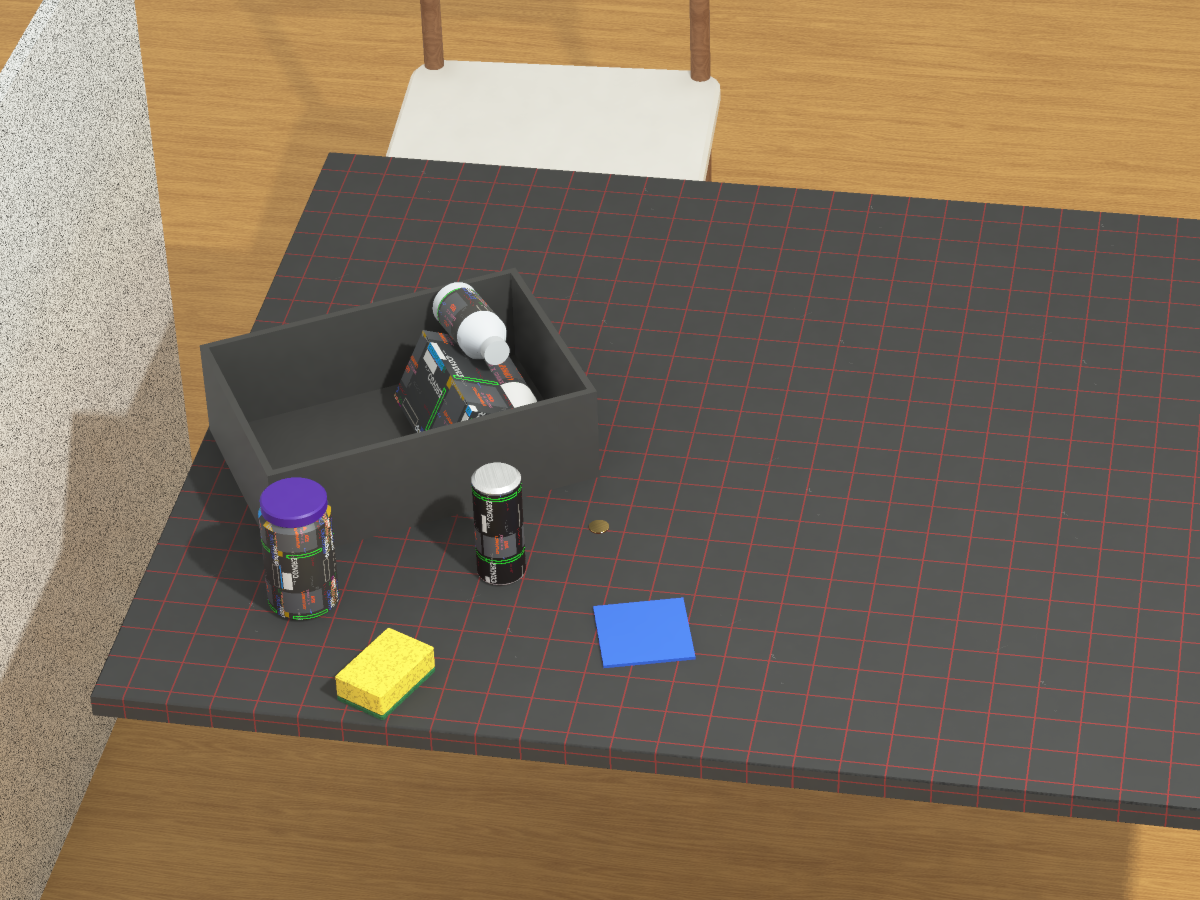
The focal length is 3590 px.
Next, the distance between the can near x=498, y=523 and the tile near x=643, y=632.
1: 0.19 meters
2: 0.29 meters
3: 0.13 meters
1
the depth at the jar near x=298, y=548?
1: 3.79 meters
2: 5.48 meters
1
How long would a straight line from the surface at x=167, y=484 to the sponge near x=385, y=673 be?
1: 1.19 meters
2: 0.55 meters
1
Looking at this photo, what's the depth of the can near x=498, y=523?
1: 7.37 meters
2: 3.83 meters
2
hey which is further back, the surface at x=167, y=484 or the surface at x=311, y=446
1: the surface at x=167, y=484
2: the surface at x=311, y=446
1
